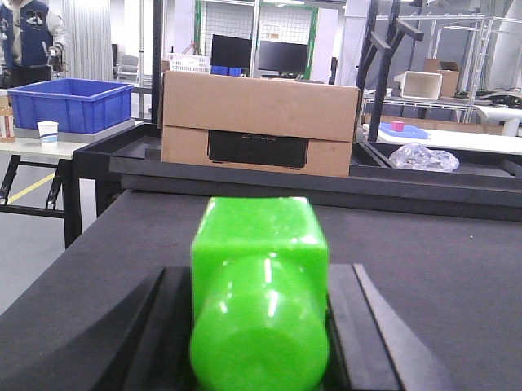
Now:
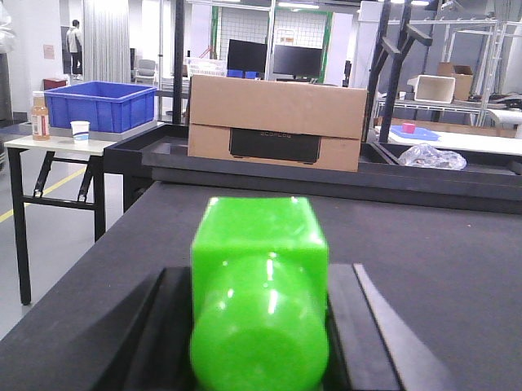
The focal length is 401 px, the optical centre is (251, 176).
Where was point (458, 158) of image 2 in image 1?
[451, 158]
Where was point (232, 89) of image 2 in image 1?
[210, 87]
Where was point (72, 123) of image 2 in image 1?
[39, 124]
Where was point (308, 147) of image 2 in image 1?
[295, 150]
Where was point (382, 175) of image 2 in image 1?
[376, 181]
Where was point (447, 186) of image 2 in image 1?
[445, 192]
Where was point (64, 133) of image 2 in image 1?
[31, 135]
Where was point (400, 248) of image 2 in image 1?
[398, 265]
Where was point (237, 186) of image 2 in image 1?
[217, 194]
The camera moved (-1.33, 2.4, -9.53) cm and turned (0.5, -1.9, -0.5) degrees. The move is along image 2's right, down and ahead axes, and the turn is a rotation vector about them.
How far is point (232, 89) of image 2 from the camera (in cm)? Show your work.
Match in image 1: (210, 87)
Lens distortion: small
With the camera's turn undone = (210, 87) rotated by (-0.5, 1.9, 0.5) degrees = (224, 91)
Parallax in x = 224 − 232 = -8 px, too small to triangulate
Depth ≈ 101.1 cm
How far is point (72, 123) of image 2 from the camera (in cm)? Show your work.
Match in image 1: (39, 124)
Lens distortion: small
With the camera's turn undone = (39, 124) rotated by (-0.5, 1.9, 0.5) degrees = (56, 127)
Parallax in x = 56 − 72 = -16 px
Pixels from centre = 56 − 251 = -195 px
Depth = (focal length × move right − pixels from centre × move ahead) ÷ parallax = (401 × (-1.33) − (-195) × (-9.53)) ÷ (-16) = (-533.33 − 1858.35) ÷ (-16) = -2391.68 ÷ (-16) = 149.5 cm
